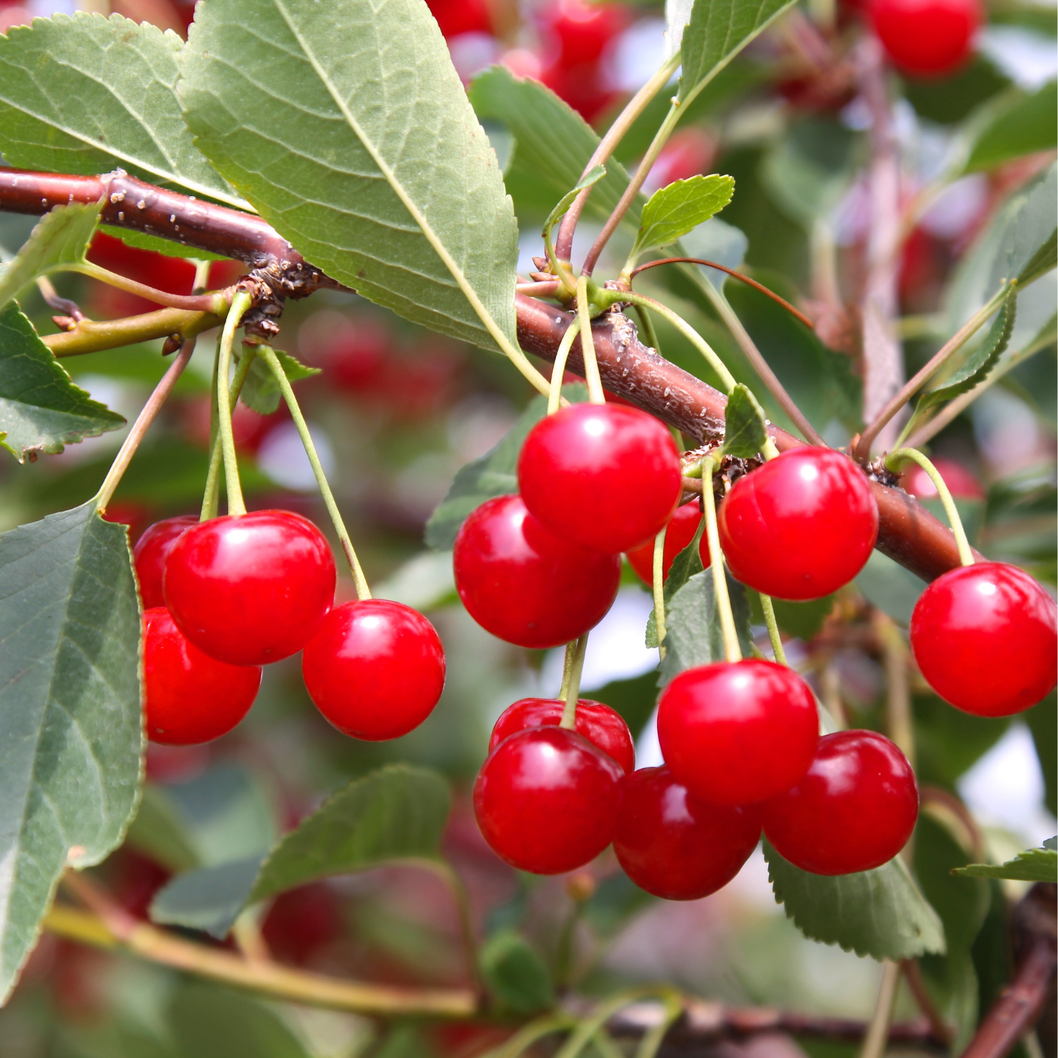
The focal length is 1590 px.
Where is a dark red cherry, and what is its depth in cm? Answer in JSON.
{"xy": [250, 585], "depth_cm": 18.3}
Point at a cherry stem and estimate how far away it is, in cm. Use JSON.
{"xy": [316, 468], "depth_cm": 20.0}
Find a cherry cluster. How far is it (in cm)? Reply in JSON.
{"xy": [268, 622], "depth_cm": 18.6}
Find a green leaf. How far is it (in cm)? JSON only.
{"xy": [859, 909], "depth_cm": 21.0}
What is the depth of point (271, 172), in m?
0.186
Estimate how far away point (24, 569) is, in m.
0.202
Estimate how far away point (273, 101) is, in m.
0.185
